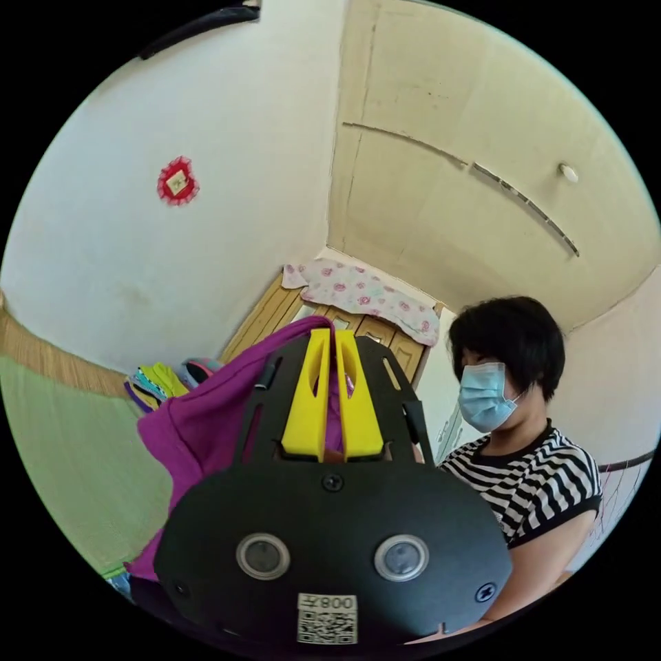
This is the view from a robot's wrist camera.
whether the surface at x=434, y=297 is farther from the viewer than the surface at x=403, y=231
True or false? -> True.
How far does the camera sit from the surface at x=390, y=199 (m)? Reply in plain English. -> It's roughly 1.78 metres from the lens.
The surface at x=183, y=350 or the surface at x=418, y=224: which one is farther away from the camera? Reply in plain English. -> The surface at x=418, y=224, I'd say.
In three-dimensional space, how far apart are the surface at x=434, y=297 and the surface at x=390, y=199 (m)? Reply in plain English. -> roughly 1.59 metres
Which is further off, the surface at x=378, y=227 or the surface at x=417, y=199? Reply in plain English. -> It's the surface at x=378, y=227.
